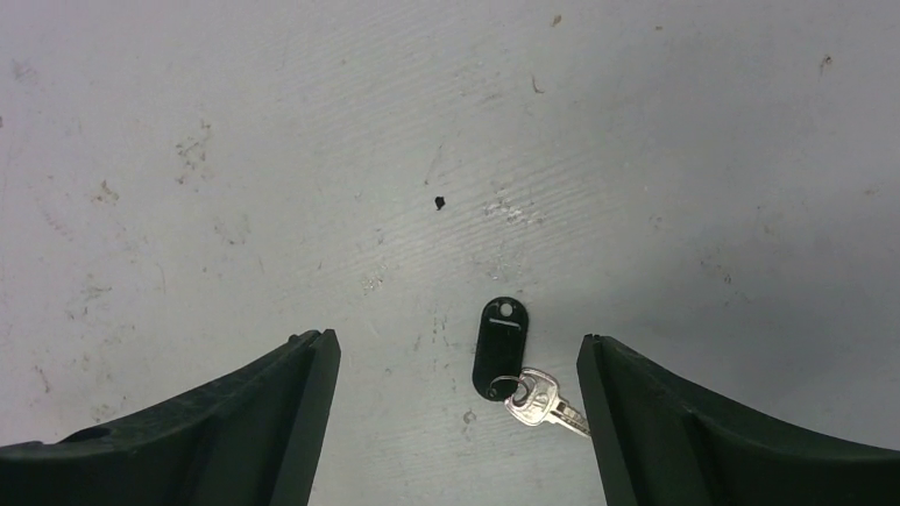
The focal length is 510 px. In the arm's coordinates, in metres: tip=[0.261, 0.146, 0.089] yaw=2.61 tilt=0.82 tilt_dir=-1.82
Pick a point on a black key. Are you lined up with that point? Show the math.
Black key: pixel (501, 347)
Spot straight below the gripper: (513, 301)
Gap right in the picture ≈ -0.005 m
Gap up in the picture ≈ -0.021 m
Picture right, in the arm's axes = (cos(yaw), sin(yaw)) = (cos(2.61), sin(2.61)) = (-0.862, 0.507)
Picture up, in the arm's axes = (-sin(yaw), cos(yaw)) = (-0.507, -0.862)
Move = gap right × picture right + gap up × picture up = -0.005 × (-0.862, 0.507) + (-0.021) × (-0.507, -0.862) = (0.015, 0.016) m
Goal = tip + move = (0.261, 0.146) + (0.015, 0.016) = (0.276, 0.162) m
Distance to move = √(0.015² + 0.016²) = 0.022 m
Lined up (within 0.02 m)? 0.022 ≥ 0.02, so no
